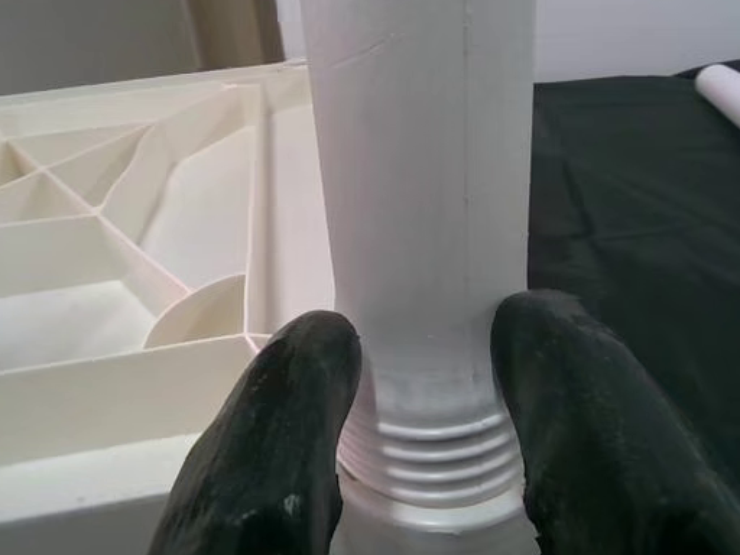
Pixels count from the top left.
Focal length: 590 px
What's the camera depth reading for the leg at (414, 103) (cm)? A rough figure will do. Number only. 8
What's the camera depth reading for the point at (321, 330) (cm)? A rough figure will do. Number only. 8
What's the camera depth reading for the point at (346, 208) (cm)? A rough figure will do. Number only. 10
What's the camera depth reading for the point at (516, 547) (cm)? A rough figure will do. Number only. 11
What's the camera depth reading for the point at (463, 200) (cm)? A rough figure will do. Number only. 9
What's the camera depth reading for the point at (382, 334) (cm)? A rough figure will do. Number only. 10
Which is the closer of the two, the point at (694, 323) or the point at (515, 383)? point at (515, 383)
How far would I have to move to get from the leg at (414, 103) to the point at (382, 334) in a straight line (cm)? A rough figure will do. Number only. 4
